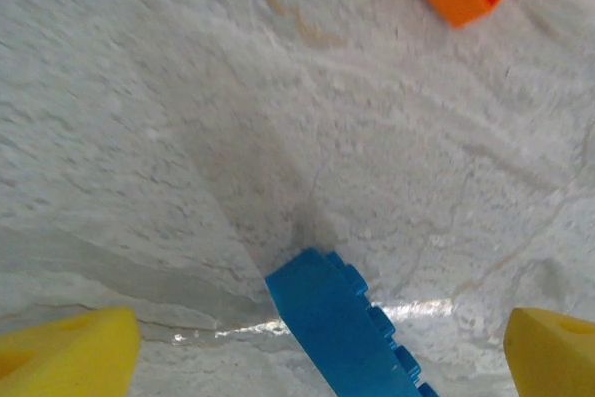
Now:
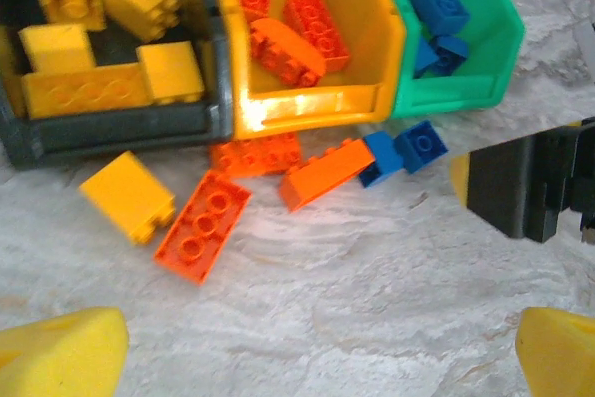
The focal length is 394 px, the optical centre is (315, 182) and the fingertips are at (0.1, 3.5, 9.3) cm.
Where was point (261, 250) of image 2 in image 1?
[545, 8]
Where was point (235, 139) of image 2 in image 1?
out of view
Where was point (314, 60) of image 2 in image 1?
out of view
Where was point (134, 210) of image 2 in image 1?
out of view
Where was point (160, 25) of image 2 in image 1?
out of view
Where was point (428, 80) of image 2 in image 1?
out of view
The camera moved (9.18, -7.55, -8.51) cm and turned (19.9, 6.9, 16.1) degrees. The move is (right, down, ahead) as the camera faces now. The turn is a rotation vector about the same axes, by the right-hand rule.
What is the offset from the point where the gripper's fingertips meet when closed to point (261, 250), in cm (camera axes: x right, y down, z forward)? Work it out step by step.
Same point in image 1: (545, 8)
Lens distortion: small
With the camera's turn undone = (545, 8) rotated by (-19.9, -6.9, -16.1) degrees = (436, 117)
Shift in x = 436 − 261 = 175 px
Pixels from centre = 436 − 315 = 121 px
Depth = (focal length × move right − pixels from centre × move ahead) / shift = (394 × 9.18 − 121 × (-8.51)) / 175 = (3616.92 − (-1029.71)) / 175 = 4646.63 / 175 = 26.6 cm
Right of the camera = (x − centre x) × depth / focal length = (261 − 315) × 26.6 / 394 = -3.6 cm
Down from the camera = (y − centre y) × depth / focal length = (250 − 182) × 26.6 / 394 = 4.6 cm
From the fingertips = (right, down, depth) − fingertips = (-3.6, 4.6, 26.6) − (0.1, 3.5, 9.3) = (-3.7, 1.1, 17.3) cm
Would the fingertips close on that exact spot? no
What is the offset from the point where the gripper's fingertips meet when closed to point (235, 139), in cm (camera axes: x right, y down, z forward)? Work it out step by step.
Same point in image 1: out of view, so can't triangulate
Depth by eye ≈ 25.5 cm
Right of the camera = (x − centre x) × depth / focal length = (235 − 315) × 25.5 / 394 = -5.2 cm
Down from the camera = (y − centre y) × depth / focal length = (139 − 182) × 25.5 / 394 = -2.8 cm
From the fingertips = (right, down, depth) − fingertips = (-5.2, -2.8, 25.5) − (0.1, 3.5, 9.3) = (-5.3, -6.3, 16.2) cm
Would the fingertips close on that exact spot? no
